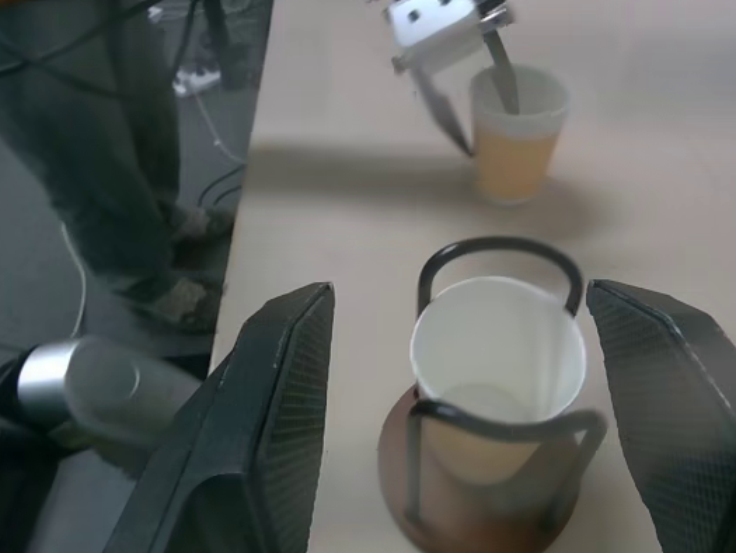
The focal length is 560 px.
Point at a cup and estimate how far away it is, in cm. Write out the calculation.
Location: (515, 143)
Endpoints: (520, 65), (520, 202)
Apparent size = 202 - 65 = 137 px
Physical size: about 9.8 cm
Depth = focal length * physical size / apparent size = 560 * 9.8 / 137 = 40.1 cm
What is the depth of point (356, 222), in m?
0.406
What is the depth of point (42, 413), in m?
0.392
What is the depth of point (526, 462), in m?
0.282
